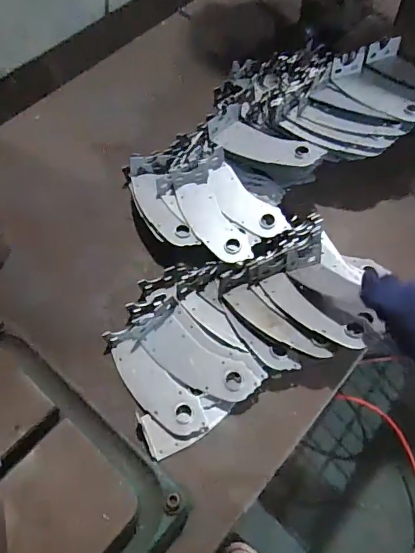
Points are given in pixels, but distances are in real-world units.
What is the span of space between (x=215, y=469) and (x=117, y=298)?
28.7cm

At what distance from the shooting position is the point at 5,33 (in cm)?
119.8

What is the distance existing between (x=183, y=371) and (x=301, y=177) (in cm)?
36.8

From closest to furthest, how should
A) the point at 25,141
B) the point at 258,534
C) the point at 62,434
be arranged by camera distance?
1. the point at 62,434
2. the point at 25,141
3. the point at 258,534

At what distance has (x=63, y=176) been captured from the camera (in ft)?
2.726

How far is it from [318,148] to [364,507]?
3.223 ft

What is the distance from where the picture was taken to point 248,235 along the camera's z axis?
700mm

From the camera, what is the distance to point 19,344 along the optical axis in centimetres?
61.2

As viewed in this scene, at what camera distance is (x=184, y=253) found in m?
0.719

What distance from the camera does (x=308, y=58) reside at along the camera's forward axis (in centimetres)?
82.9

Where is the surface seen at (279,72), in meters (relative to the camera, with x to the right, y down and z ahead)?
(0.131, -0.371, 0.829)

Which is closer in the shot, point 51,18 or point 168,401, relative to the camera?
point 168,401

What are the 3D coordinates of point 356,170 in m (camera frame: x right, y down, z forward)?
(0.256, -0.182, 0.786)

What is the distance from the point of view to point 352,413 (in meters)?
1.301

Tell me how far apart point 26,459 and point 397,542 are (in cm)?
103.9

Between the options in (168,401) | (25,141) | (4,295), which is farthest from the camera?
(25,141)

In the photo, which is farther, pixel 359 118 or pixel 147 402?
pixel 359 118

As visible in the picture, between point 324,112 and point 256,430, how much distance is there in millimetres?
507

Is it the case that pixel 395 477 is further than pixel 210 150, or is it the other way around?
pixel 395 477

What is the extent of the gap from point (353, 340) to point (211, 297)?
0.207 m

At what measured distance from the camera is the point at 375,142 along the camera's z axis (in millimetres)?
722

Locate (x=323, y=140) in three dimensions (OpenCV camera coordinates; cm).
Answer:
(18.6, -21.7, 72.8)

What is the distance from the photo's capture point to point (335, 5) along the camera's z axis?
0.915 m
